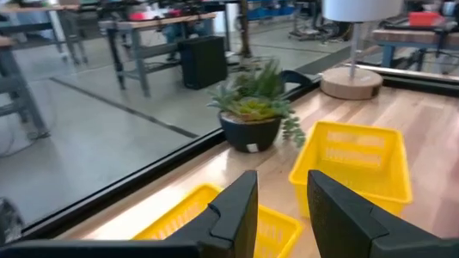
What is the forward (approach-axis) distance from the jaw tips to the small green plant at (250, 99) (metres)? 0.328 m more.
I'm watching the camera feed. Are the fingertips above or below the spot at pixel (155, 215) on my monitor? The fingertips appear above the spot at pixel (155, 215) in the picture.
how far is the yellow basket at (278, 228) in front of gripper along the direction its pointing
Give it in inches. Around 3.9 in to go.
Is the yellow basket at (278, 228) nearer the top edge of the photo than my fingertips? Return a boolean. False.
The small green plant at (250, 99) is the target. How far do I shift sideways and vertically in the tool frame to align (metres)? The gripper should go 0.027 m to the left and 0.039 m down.
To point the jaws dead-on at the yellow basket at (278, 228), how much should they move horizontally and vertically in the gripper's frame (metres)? To center the yellow basket at (278, 228) on the tool axis, the gripper moves 0.005 m to the right and 0.098 m down.
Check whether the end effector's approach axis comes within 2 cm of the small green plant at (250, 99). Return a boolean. false
